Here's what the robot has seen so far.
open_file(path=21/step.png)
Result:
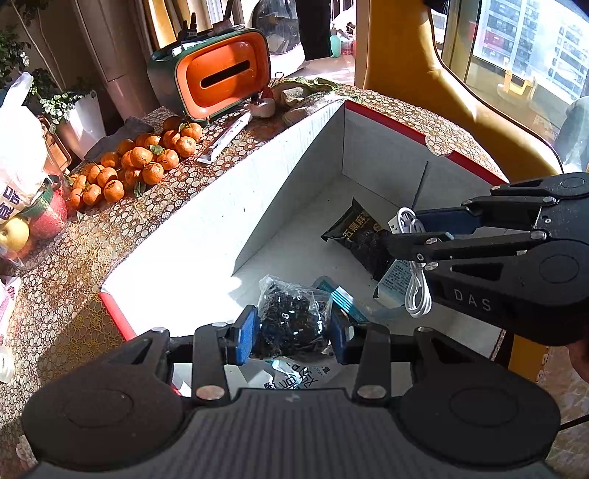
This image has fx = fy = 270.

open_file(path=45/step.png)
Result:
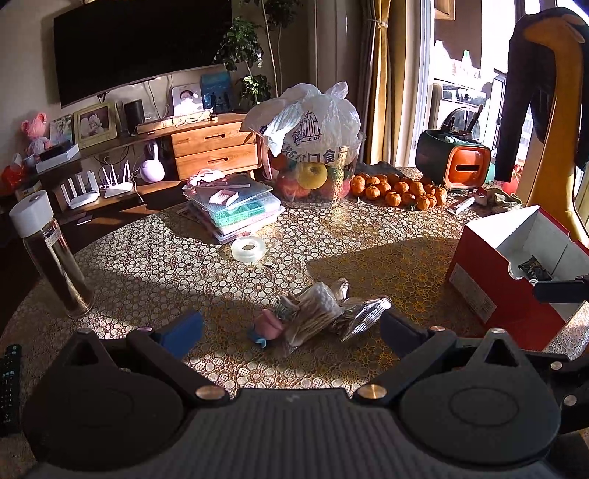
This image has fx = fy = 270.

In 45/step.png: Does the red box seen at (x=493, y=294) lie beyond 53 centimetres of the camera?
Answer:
no
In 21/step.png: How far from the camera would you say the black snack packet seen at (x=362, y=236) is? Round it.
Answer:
roughly 25 centimetres
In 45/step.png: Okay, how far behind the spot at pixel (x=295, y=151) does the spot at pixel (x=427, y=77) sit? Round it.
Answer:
roughly 81 centimetres
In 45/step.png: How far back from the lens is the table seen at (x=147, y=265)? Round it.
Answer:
roughly 45 centimetres
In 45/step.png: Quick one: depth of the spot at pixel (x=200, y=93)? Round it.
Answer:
roughly 159 centimetres
